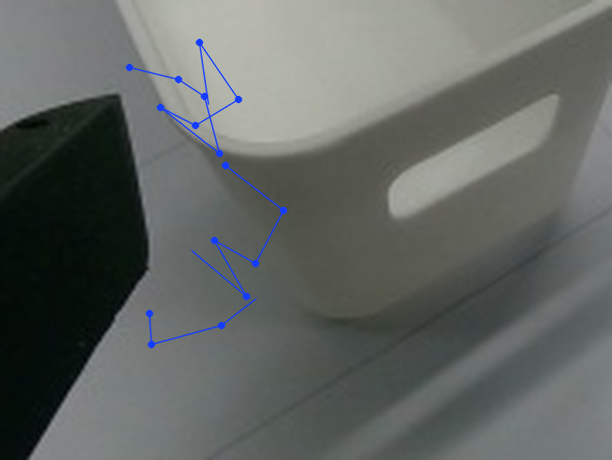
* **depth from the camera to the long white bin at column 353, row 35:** 249 millimetres
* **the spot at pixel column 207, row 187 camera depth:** 234 millimetres
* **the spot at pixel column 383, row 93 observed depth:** 236 millimetres
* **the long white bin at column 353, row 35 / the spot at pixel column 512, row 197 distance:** 101 millimetres
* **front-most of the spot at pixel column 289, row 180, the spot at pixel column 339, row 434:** the spot at pixel column 289, row 180
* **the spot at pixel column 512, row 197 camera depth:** 174 millimetres
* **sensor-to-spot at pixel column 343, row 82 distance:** 241 millimetres
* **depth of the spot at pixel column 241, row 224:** 226 millimetres
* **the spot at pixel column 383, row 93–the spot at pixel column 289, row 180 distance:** 121 millimetres
